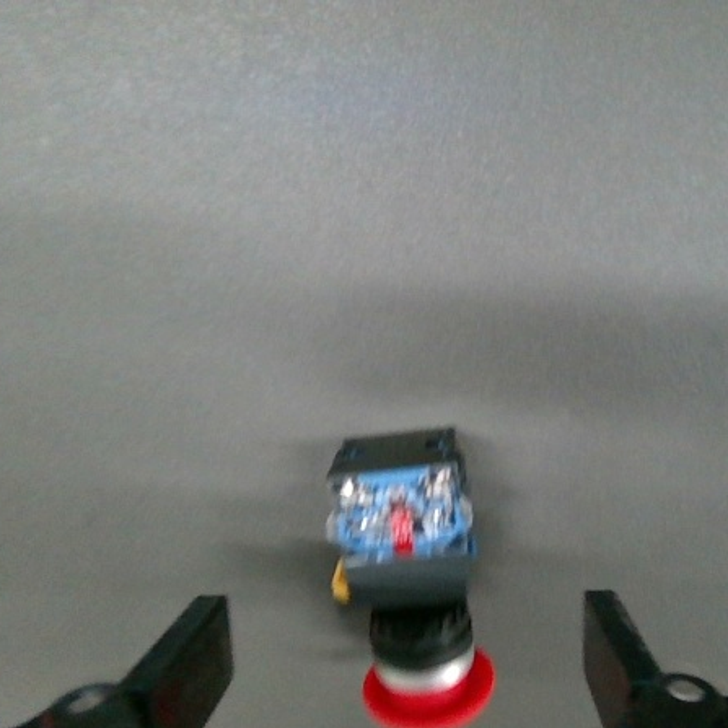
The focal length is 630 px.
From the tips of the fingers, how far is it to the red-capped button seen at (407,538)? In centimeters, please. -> 2.8
